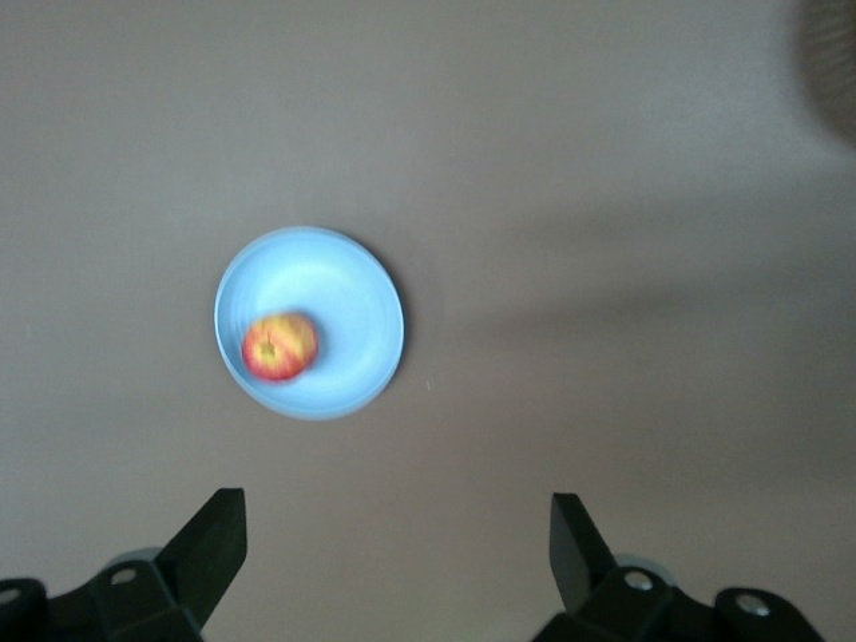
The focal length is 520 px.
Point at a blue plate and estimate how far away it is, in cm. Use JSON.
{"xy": [310, 270], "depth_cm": 54.6}
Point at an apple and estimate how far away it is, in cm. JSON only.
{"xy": [281, 344], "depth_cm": 50.5}
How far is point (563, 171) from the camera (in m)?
0.517
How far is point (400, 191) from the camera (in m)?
0.528
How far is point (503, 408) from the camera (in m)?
0.577
